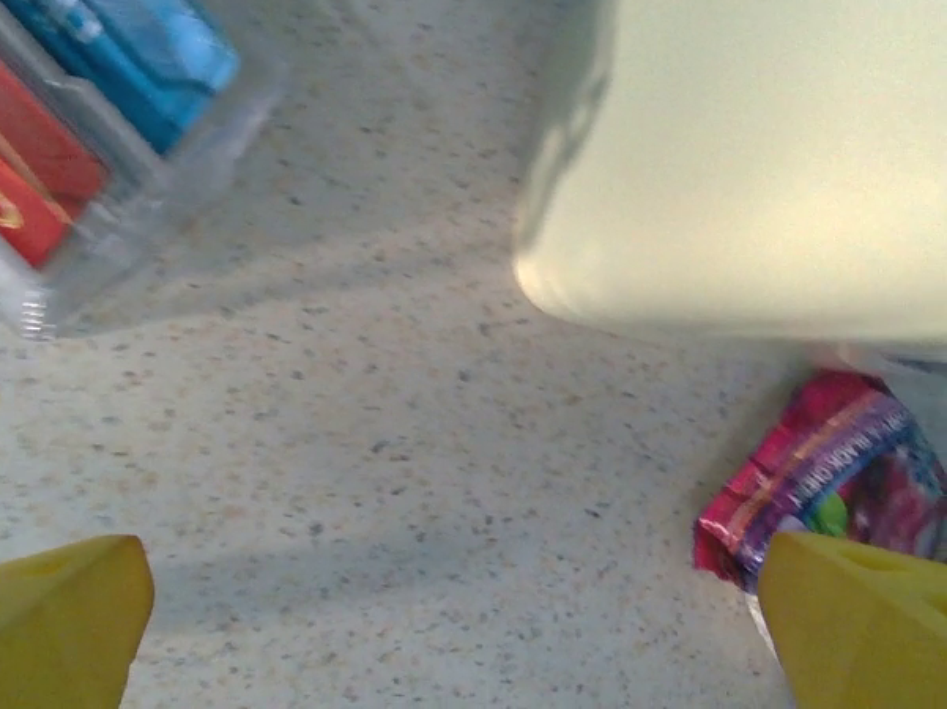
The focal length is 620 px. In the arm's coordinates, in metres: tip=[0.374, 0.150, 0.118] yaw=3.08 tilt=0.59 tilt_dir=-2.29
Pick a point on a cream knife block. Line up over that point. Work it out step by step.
Cream knife block: pixel (758, 142)
Where the gripper would land: (324, 450)
Gap right in the image ≈ 0.066 m
Gap up in the image ≈ 0.071 m
Image right, in the arm's axes = (cos(yaw), sin(yaw)) = (cos(3.08), sin(3.08)) = (-0.998, 0.062)
Image up, in the arm's axes = (-sin(yaw), cos(yaw)) = (-0.062, -0.998)
Move = gap right × image right + gap up × image up = 0.066 × (-0.998, 0.062) + 0.071 × (-0.062, -0.998) = (-0.070, -0.067) m
New position = tip + move = (0.374, 0.150) + (-0.070, -0.067) = (0.304, 0.083) m
Length of the move = √((-0.070)² + (-0.067)²) = 0.097 m
Already lined up (within 0.02 m)? 0.097 ≥ 0.02, so no
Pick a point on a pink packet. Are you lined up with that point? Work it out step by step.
Pink packet: pixel (821, 481)
Where the gripper would land: (324, 450)
Gap right in the image ≈ 0.176 m
Gap up in the image ≈ -0.020 m
Image right, in the arm's axes = (cos(yaw), sin(yaw)) = (cos(3.08), sin(3.08)) = (-0.998, 0.062)
Image up, in the arm's axes = (-sin(yaw), cos(yaw)) = (-0.062, -0.998)
Move = gap right × image right + gap up × image up = 0.176 × (-0.998, 0.062) + (-0.020) × (-0.062, -0.998) = (-0.174, 0.031) m
New position = tip + move = (0.374, 0.150) + (-0.174, 0.031) = (0.200, 0.181) m
Length of the move = √((-0.174)² + 0.031²) = 0.177 m
Lined up (within 0.02 m)? 0.177 ≥ 0.02, so no
